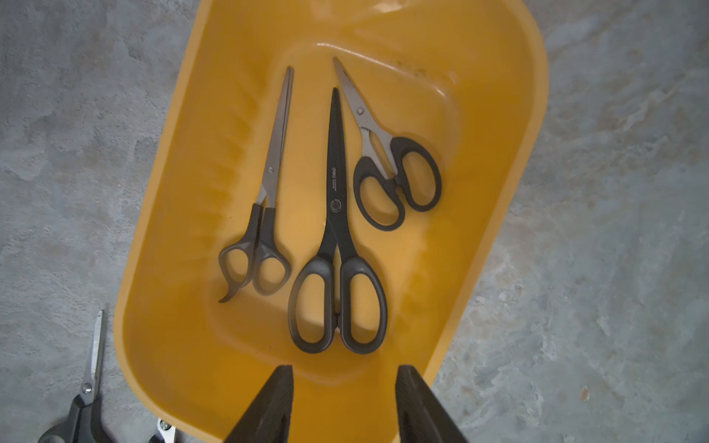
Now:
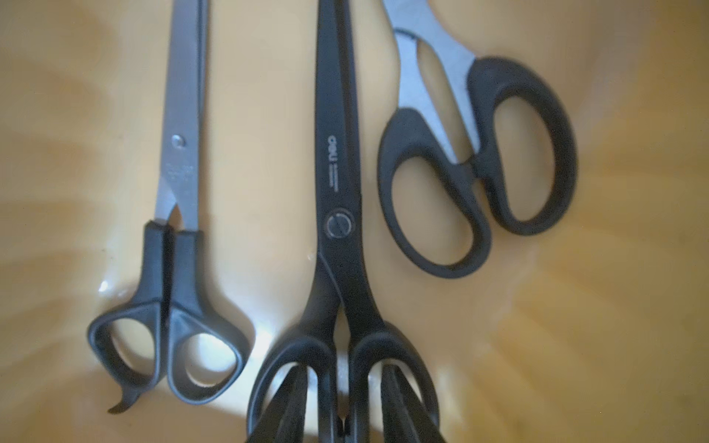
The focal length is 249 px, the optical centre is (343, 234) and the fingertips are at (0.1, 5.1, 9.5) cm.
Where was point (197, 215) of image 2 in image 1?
[274, 201]
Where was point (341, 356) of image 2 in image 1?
[336, 272]
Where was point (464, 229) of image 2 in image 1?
[394, 209]
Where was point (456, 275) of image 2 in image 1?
[390, 229]
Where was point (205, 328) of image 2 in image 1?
[274, 254]
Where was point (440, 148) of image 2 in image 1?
[380, 173]
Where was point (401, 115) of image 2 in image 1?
[363, 159]
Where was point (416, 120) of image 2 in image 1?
[369, 161]
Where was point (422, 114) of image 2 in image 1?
[372, 159]
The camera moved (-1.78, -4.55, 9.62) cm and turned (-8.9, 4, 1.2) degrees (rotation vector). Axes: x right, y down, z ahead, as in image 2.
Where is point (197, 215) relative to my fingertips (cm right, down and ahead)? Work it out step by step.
In image 1: (274, 201)
Lens distortion: small
Without the rotation = (274, 201) rotated by (8.9, -4, -1.2) degrees = (251, 161)
Disparity in x = 251 - 197 = 54 px
Pixels from centre = 251 - 343 = -92 px
Depth = (focal length × move right - pixels from centre × move ahead) / disparity = (249 × (-1.78) - (-92) × 9.62) / 54 = (-443.22 - (-885.04)) / 54 = 441.82 / 54 = 8.2 cm
Right of the camera = (x - centre x) × depth / focal length = (197 - 343) × 8.2 / 249 = -4.8 cm
Down from the camera = (y - centre y) × depth / focal length = (215 - 234) × 8.2 / 249 = -0.6 cm
Offset = (right, down, depth) - fingertips = (-4.8, -0.6, 8.2) - (0.1, 5.1, 9.5) = (-4.9, -5.7, -1.3) cm
If I closed now, would that point be between the fingertips? no
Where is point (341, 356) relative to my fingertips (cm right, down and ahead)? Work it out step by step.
In image 1: (336, 272)
Lens distortion: small
Without the rotation = (336, 272) rotated by (8.9, -4, -1.2) degrees = (319, 233)
Disparity in y = 233 - 356 = -123 px
Pixels from centre = 233 - 234 = -1 px
Depth = (focal length × move down - pixels from centre × move ahead) / disparity = (249 × (-4.55) - (-1) × 9.62) / (-123) = (-1132.95 - (-9.62)) / (-123) = -1123.33 / (-123) = 9.1 cm
Right of the camera ≈ -0.1 cm
Down from the camera ≈ 4.2 cm
Offset = (right, down, depth) - fingertips = (-0.1, 4.2, 9.1) - (0.1, 5.1, 9.5) = (-0.2, -0.9, -0.4) cm
If I closed now, would that point be between the fingertips? yes
